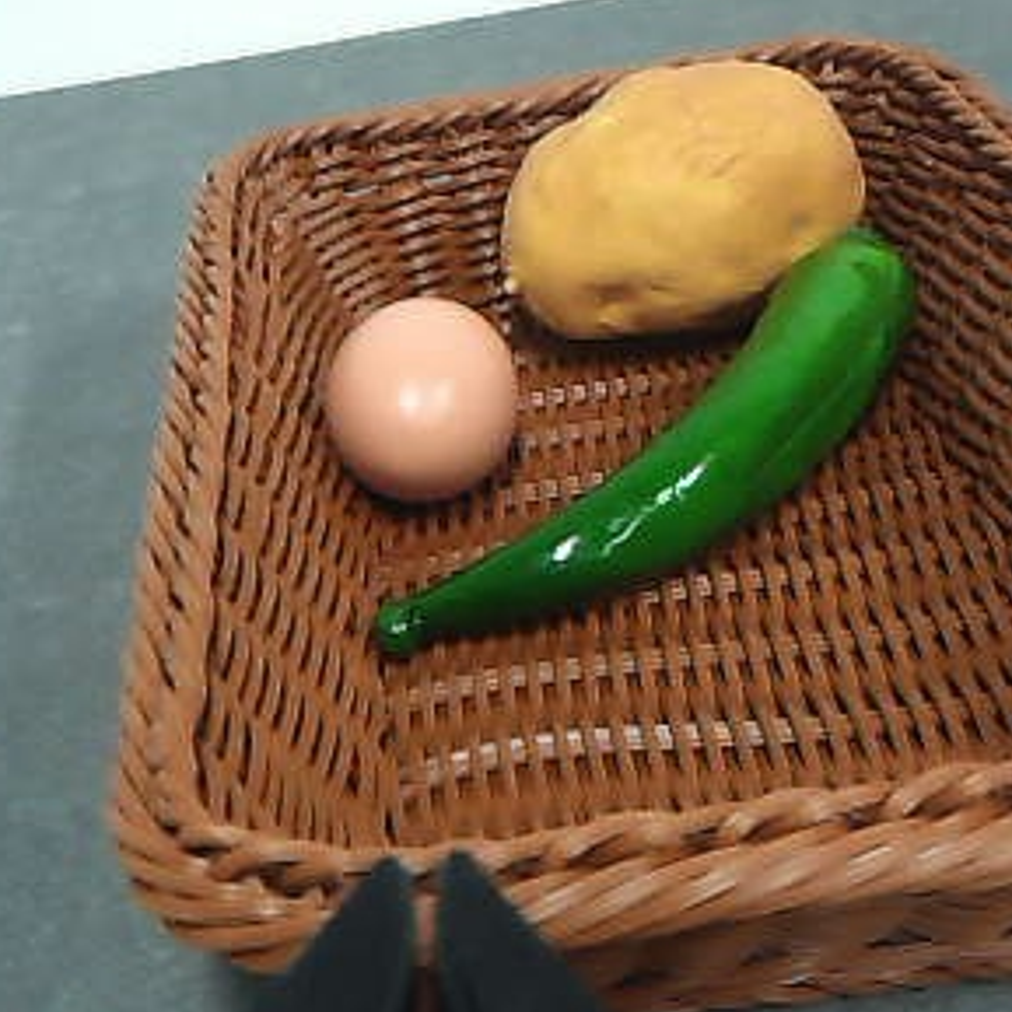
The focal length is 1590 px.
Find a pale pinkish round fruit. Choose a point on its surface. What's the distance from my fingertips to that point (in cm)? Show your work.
Where the fingertips would meet: pixel (438, 902), depth ~ 12.3 cm
Pale pinkish round fruit: pixel (425, 397), depth ~ 34.1 cm
Forward = object depth - fingertip depth = 34.1 - 12.3 = 21.8 cm
Right of the fingertips ~ -0.1 cm
Down from the fingertips ~ -5.6 cm
Straight-line distance = sqrt(forward**2 + right**2 + down**2) = sqrt(21.8**2 + (-0.1)**2 + (-5.6)**2) = 22.5 cm
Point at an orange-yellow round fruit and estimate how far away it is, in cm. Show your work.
Position in the image: (681, 201)
Opposite edges: (525, 311), (819, 91)
Span in pixels = sqrt((819 - 525)**2 + (311 - 91)**2) = 367 px
True span ~ 9.0 cm
Depth = focal length * true span / span in pixels = 1590 * 9.0 / 367 = 39.0 cm
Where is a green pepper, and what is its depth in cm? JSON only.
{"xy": [681, 460], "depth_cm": 32.0}
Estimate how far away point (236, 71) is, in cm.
70.4
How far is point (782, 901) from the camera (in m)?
0.195
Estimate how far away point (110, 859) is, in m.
0.298
